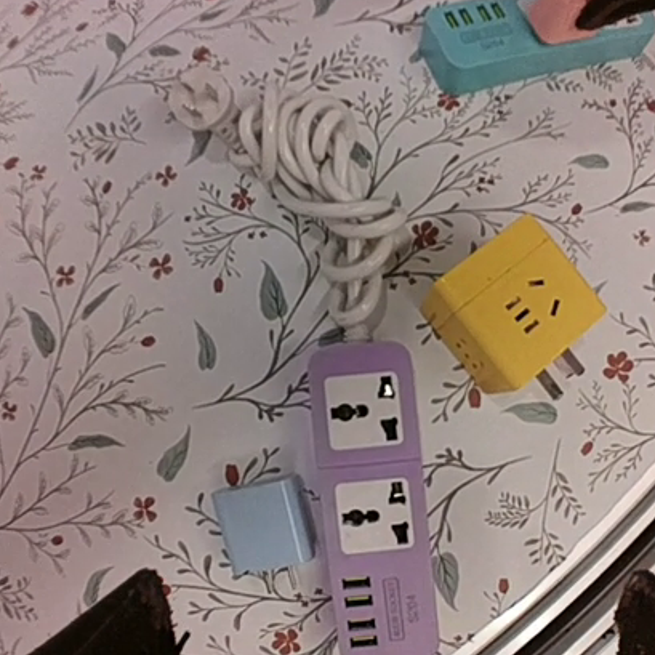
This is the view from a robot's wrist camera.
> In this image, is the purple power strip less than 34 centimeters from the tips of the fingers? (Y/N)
Y
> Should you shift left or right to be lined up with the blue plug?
left
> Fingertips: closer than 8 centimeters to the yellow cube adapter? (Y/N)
N
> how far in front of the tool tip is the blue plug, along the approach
roughly 11.6 centimeters
